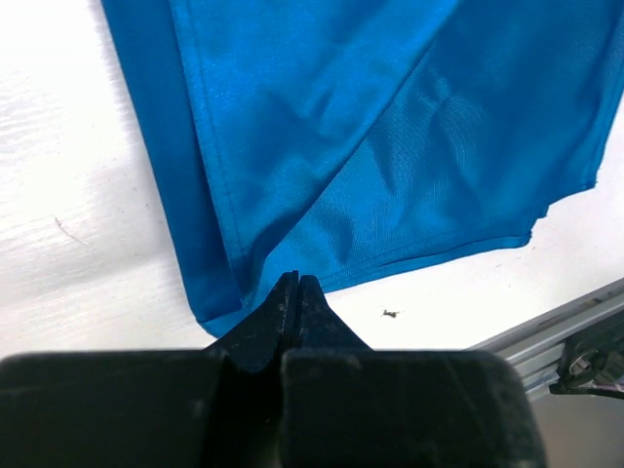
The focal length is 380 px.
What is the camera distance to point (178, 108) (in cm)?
14.0

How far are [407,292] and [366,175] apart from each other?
9.1 centimetres

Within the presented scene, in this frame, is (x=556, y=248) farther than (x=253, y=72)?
Yes

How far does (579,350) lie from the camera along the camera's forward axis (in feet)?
1.175

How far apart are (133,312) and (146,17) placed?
123mm

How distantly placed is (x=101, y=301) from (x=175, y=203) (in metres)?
0.058

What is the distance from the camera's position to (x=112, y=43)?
125 mm

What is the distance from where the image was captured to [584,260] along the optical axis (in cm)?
29.8

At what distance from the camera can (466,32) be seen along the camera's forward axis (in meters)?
0.166

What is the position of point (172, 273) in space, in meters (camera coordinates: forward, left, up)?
(0.174, 0.065, -0.016)

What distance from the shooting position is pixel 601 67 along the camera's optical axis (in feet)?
0.669

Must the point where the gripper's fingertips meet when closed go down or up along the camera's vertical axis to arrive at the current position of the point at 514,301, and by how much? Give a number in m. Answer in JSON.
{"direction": "down", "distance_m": 0.032}

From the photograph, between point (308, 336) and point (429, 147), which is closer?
point (308, 336)

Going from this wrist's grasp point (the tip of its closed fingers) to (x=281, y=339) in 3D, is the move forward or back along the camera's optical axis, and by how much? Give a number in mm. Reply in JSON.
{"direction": "back", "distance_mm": 65}

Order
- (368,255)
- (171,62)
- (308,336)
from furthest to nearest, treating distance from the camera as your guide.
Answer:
(368,255) → (171,62) → (308,336)

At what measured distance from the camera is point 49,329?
0.542ft

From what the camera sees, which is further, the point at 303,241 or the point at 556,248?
the point at 556,248

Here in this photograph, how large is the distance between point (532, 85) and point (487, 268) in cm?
11.8

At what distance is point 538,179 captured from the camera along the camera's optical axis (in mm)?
229

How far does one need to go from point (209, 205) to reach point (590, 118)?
22.1 centimetres

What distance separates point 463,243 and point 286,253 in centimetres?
11.3

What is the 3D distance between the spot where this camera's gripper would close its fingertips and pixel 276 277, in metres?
0.047

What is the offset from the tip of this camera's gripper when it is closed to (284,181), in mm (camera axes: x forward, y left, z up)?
(20, 8, 42)

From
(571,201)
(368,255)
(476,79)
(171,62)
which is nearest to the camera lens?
(171,62)

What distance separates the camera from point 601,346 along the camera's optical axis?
14.52 inches

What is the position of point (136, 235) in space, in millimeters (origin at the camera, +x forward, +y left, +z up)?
(160, 75, 2)

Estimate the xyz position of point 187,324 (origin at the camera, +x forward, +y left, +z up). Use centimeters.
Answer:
(19.0, 6.4, -4.2)
